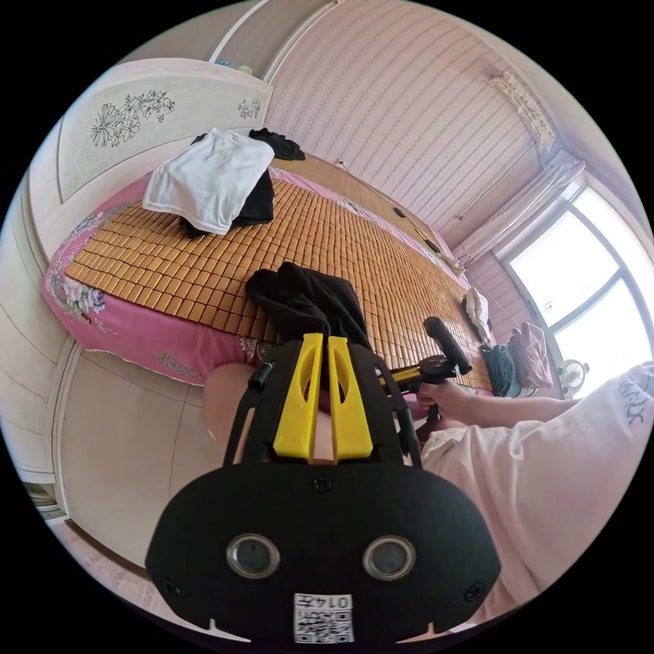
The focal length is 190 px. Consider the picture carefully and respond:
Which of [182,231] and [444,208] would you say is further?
[444,208]

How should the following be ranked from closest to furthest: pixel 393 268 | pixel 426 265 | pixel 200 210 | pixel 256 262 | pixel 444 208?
pixel 200 210
pixel 256 262
pixel 393 268
pixel 426 265
pixel 444 208

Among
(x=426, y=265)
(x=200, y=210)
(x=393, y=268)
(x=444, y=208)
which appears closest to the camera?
(x=200, y=210)

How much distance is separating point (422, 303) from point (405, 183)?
1887 mm

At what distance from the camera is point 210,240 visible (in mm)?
459

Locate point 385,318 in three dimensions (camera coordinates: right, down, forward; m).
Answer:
(0.196, -0.051, 0.655)

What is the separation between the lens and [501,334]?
1.871 metres

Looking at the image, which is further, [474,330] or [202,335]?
[474,330]

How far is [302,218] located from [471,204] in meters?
2.561

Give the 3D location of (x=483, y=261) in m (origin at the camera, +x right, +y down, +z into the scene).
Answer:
(2.291, -1.062, 2.201)

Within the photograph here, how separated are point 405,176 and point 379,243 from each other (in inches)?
63.41

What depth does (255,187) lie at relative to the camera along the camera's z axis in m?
0.465

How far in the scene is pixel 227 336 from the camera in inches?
14.74

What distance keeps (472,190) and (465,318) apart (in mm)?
1993

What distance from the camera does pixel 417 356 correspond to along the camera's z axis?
0.642 metres

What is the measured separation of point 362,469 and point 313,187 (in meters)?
1.340

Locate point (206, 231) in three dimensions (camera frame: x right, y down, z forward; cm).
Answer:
(-35.5, -29.1, 43.9)

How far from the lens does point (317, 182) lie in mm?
1080

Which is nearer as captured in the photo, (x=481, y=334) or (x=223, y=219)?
(x=223, y=219)

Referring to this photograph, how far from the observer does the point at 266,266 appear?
0.506 meters

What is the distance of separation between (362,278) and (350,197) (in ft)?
3.031

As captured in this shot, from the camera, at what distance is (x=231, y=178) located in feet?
1.172

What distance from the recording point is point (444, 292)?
1.127 metres
